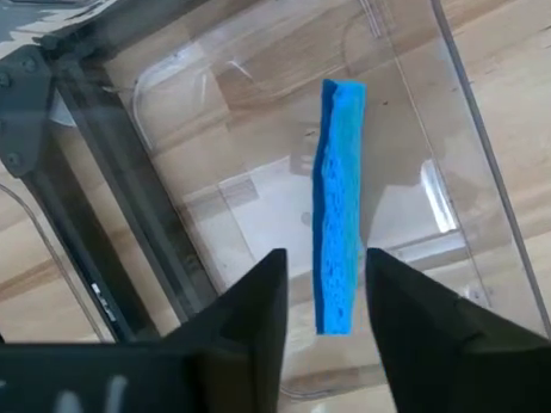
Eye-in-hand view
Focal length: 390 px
How much is the width of the blue sponge? [centimeters] Leave out the unit. 1.8
longest dimension the blue sponge
[centimeters] Leave out the unit. 10.0
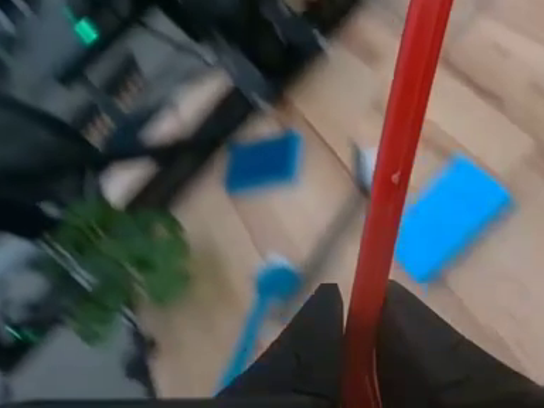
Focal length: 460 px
How much is the width of the sponge at (463, 200)? [centimeters] Leave out the unit. 6.3
longest dimension the sponge at (463, 200)
[centimeters] Leave out the unit. 10.5
